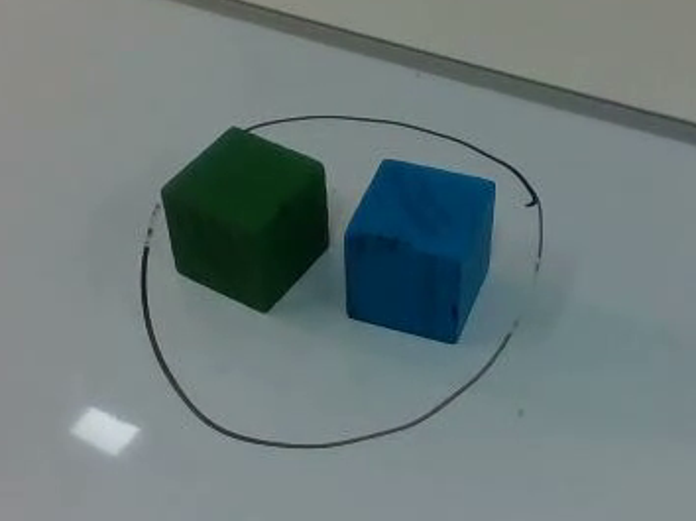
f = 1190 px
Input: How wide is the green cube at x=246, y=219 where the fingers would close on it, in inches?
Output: 2.9 inches
